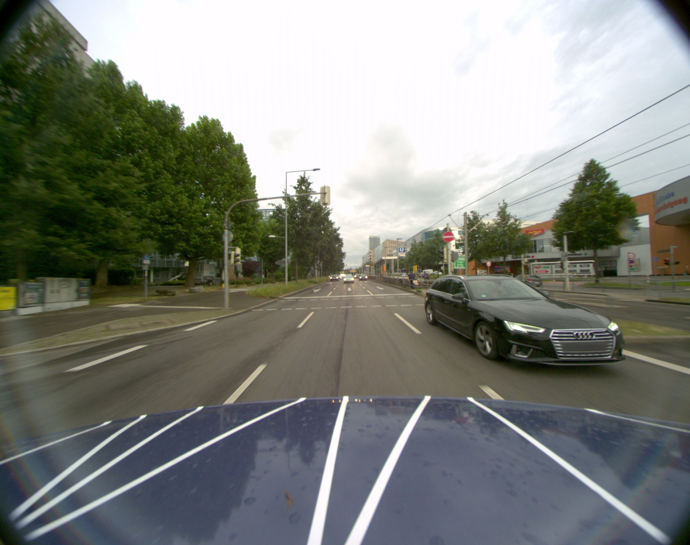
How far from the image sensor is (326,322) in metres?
8.34

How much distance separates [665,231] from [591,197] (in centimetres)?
4373

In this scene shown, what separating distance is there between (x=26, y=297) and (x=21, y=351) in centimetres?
580

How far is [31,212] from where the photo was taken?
961 centimetres

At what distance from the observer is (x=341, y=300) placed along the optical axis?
49.5 ft

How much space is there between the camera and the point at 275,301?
52.4 ft

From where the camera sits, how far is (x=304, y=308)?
12.4m

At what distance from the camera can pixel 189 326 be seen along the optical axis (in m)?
8.57

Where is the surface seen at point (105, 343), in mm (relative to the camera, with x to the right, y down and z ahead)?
(-6481, 1845, 6511)

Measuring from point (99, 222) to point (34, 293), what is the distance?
3635 millimetres

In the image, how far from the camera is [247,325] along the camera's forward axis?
8511mm

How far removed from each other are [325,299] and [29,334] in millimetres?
12121

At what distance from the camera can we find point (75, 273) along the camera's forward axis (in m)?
18.5

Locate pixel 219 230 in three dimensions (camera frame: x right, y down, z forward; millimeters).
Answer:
(-10658, -3711, 20325)

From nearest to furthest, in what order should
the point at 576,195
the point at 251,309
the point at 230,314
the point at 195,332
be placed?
the point at 195,332, the point at 230,314, the point at 251,309, the point at 576,195

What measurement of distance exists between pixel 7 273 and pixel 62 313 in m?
7.86

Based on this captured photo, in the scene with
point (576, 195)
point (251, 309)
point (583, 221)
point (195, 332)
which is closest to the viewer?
point (195, 332)

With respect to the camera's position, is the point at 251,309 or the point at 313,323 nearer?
the point at 313,323

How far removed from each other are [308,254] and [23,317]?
74.4 ft

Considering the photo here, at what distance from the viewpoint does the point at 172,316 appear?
10275 mm

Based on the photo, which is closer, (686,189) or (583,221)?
(583,221)

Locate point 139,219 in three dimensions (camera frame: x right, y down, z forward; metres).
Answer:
(-13.62, -3.65, 15.98)

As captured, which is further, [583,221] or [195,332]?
[583,221]
